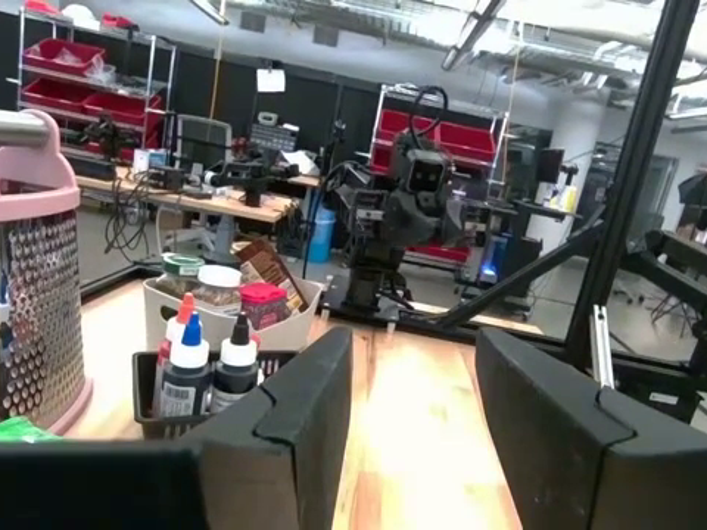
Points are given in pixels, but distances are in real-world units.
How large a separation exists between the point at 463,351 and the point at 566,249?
22.8 cm

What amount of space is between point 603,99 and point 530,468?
5.448 metres

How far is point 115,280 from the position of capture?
2.384 ft

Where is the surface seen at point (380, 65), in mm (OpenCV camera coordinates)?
(280, -2007, 4798)

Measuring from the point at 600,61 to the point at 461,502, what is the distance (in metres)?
5.206

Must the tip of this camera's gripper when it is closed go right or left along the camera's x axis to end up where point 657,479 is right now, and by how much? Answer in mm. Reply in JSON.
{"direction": "right", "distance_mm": 16}

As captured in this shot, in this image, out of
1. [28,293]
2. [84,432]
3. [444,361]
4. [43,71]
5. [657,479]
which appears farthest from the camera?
[43,71]

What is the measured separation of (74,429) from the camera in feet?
1.303

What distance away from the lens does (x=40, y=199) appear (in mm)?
342

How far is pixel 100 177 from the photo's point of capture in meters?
2.080

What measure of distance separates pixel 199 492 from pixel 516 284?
2.499ft

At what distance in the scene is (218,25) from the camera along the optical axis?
185.42 inches

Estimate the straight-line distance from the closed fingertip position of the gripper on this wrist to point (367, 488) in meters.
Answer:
0.326

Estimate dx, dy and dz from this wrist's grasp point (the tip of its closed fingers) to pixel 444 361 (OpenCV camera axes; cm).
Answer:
(11.8, 12.1, 58.0)

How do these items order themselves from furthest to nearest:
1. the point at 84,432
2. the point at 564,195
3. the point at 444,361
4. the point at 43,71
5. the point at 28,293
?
the point at 43,71 > the point at 564,195 > the point at 444,361 > the point at 84,432 > the point at 28,293

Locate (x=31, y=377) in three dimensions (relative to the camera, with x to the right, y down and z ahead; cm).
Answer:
(-24.3, 8.5, 36.7)

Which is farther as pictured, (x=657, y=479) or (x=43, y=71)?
(x=43, y=71)

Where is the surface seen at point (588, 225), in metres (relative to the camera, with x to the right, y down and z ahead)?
(0.373, -0.062, 0.738)

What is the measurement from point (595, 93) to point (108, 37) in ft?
15.594

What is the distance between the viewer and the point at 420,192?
602 millimetres

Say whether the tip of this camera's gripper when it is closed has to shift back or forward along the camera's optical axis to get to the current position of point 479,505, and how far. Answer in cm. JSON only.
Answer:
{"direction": "forward", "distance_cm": 28.6}

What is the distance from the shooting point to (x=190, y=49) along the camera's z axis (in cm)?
468.2

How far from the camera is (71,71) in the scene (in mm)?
4522

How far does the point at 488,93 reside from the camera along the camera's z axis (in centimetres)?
476.6

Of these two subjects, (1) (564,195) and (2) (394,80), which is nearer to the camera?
(1) (564,195)

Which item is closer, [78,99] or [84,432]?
[84,432]

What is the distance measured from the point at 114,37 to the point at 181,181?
3.333 meters
